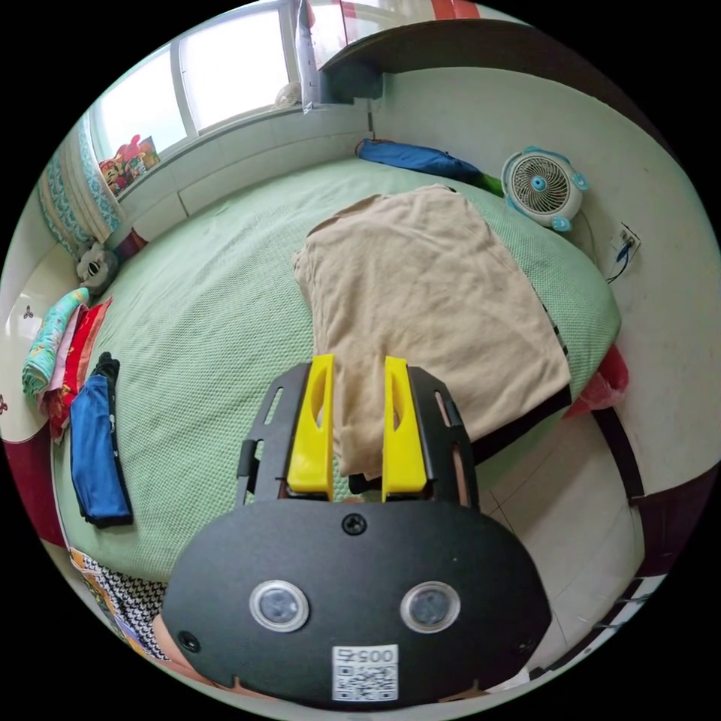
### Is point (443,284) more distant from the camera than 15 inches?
nope

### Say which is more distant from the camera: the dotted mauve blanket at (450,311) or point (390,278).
This photo doesn't show any dotted mauve blanket.

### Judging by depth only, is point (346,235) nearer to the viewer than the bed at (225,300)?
yep

